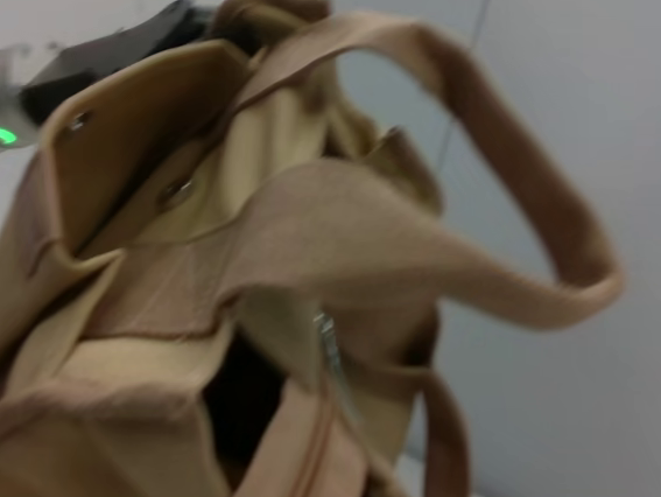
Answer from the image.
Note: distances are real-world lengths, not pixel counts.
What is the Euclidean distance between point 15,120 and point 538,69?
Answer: approximately 51.9 cm
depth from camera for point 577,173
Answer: approximately 67.5 cm
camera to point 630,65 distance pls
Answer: approximately 64.6 cm
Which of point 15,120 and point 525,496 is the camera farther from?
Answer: point 525,496
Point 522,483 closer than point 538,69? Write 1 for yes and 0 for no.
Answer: 0
